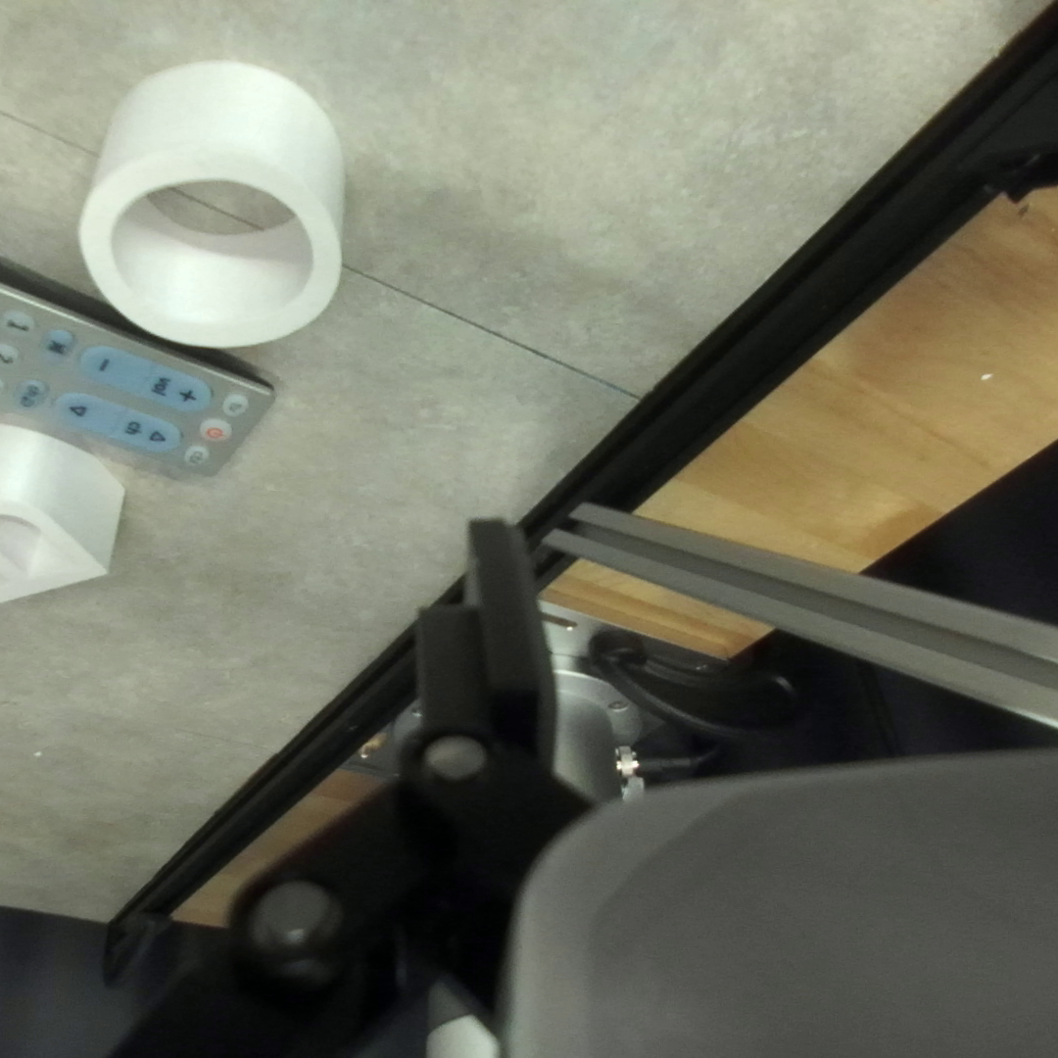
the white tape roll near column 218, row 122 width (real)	6 centimeters.
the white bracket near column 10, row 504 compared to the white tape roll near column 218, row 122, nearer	The white tape roll.
